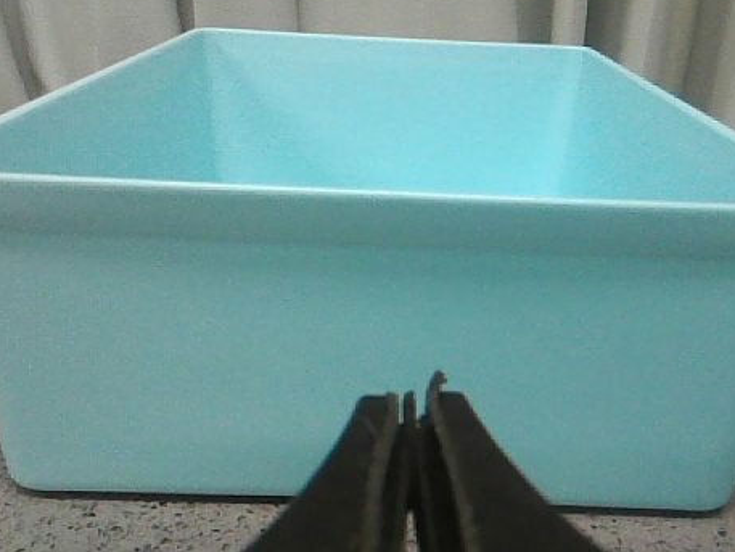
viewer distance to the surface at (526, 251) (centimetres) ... 19
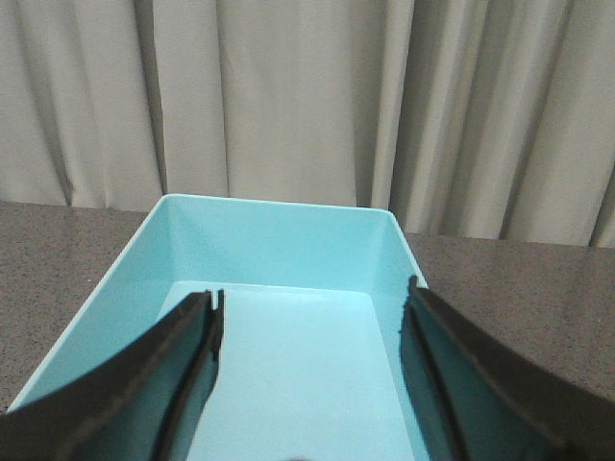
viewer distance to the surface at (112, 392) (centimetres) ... 7
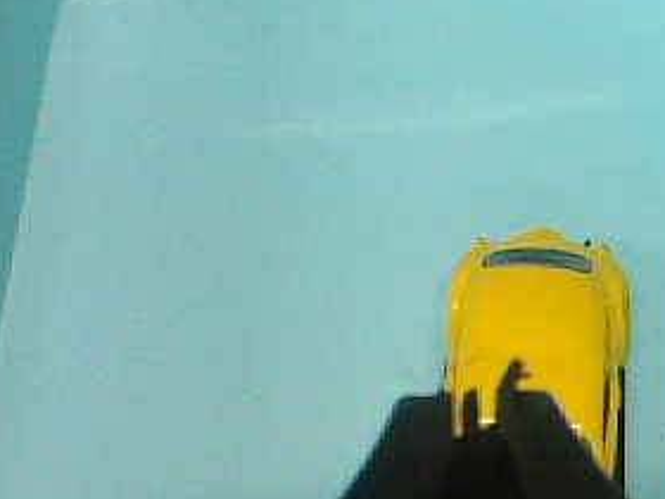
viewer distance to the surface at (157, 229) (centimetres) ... 34
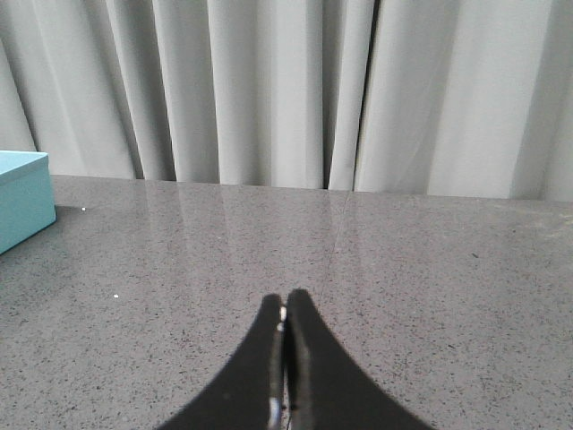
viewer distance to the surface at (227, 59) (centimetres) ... 70
